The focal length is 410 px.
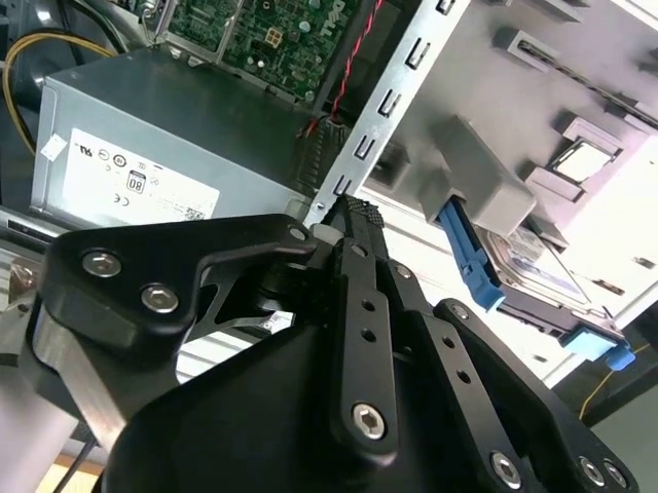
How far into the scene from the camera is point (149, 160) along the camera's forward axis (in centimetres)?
20.8

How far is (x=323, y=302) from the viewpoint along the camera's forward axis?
0.108m

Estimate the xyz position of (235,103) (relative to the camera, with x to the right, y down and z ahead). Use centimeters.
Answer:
(-6.1, -9.5, 27.4)

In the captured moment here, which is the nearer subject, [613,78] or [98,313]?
[98,313]

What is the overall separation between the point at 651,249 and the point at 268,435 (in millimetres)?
484

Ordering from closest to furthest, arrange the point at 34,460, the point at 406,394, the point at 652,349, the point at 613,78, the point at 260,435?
the point at 260,435 < the point at 406,394 < the point at 613,78 < the point at 34,460 < the point at 652,349

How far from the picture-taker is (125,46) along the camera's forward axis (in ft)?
0.988

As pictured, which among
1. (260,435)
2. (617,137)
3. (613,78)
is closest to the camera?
(260,435)

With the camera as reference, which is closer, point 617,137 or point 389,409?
point 389,409

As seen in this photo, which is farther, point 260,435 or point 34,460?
point 34,460

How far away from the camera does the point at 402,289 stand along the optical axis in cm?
11.6

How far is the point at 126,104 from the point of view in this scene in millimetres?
203

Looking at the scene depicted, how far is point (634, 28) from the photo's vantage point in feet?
0.979

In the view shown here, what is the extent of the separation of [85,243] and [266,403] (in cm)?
4.5

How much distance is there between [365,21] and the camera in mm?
166

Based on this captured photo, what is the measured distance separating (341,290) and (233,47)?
27.2cm

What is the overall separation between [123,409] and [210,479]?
0.064ft

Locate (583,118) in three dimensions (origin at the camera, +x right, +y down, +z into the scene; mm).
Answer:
(208, -102, 327)

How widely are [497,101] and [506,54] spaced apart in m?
0.035

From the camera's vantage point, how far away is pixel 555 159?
1.143ft

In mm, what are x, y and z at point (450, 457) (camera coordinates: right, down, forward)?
(21, 37, 69)

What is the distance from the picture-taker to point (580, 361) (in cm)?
49.2

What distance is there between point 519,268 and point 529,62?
151 millimetres
